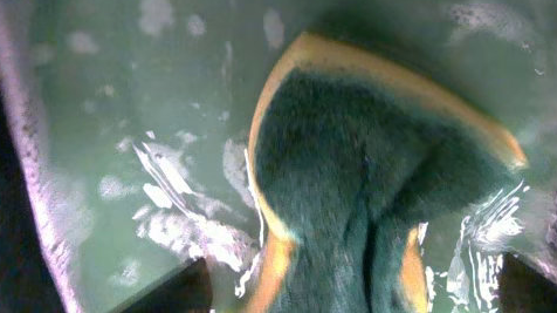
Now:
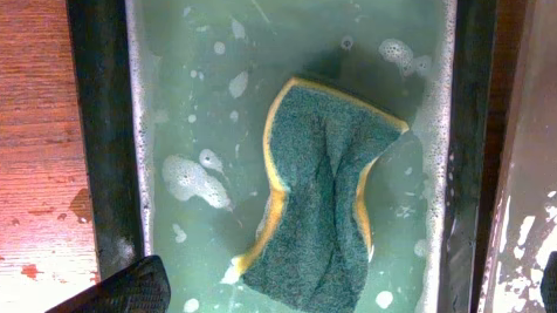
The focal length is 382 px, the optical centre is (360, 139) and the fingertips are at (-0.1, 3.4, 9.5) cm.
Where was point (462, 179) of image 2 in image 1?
out of view
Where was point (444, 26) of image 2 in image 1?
out of view
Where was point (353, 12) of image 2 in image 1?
out of view
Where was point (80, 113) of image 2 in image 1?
out of view
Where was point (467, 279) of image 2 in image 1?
out of view
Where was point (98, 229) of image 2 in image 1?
out of view
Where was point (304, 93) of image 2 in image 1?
[320, 85]
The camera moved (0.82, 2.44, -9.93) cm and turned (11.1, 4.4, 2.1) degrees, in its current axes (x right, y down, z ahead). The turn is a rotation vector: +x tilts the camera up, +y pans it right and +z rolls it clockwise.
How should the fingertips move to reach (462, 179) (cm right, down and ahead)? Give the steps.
In image 1: out of view, so can't triangulate
Depth ≈ 21.5 cm
Right of the camera = (x - centre x) × depth / focal length = (462 - 360) × 21.5 / 382 = 5.7 cm
Down from the camera = (y - centre y) × depth / focal length = (179 - 139) × 21.5 / 382 = 2.3 cm
Offset = (right, down, depth) - fingertips = (5.7, 2.3, 21.5) - (-0.1, 3.4, 9.5) = (5.8, -1.1, 12.0) cm
Between the fingers? no
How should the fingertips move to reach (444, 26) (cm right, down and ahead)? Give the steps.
In image 1: out of view, so can't triangulate
Depth ≈ 20.7 cm
Right of the camera = (x - centre x) × depth / focal length = (444 - 360) × 20.7 / 382 = 4.6 cm
Down from the camera = (y - centre y) × depth / focal length = (26 - 139) × 20.7 / 382 = -6.1 cm
Offset = (right, down, depth) - fingertips = (4.6, -6.1, 20.7) - (-0.1, 3.4, 9.5) = (4.7, -9.5, 11.2) cm
Between the fingers? no
